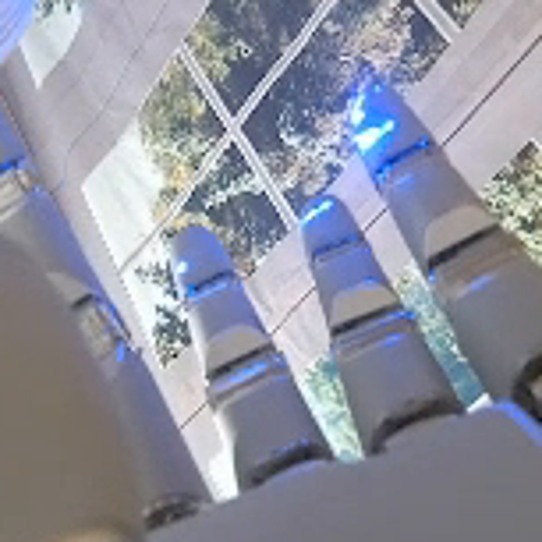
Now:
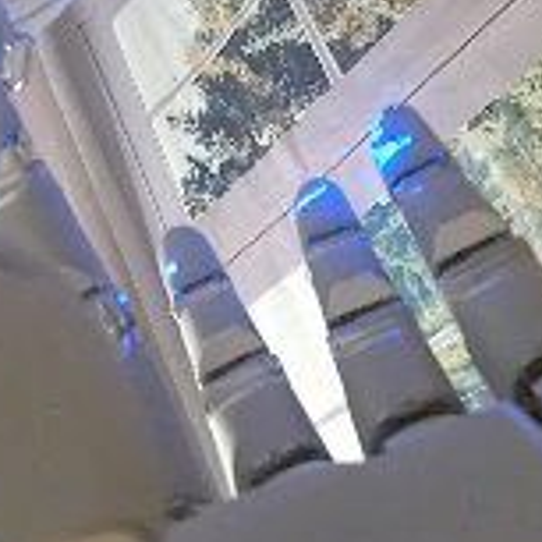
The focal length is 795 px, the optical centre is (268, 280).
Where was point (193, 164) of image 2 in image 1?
[162, 314]
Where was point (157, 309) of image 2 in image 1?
hidden
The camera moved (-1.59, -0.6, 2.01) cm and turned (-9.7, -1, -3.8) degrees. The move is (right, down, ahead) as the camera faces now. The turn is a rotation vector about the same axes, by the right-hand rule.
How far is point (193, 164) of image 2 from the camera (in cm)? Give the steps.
Match in image 1: (162, 314)
Lens distortion: small, but non-square pixels can throw off triangulation
Estimated depth ≈ 75.9 cm
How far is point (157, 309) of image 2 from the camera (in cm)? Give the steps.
Match in image 1: hidden, so can't triangulate
Estimated depth ≈ 78.6 cm
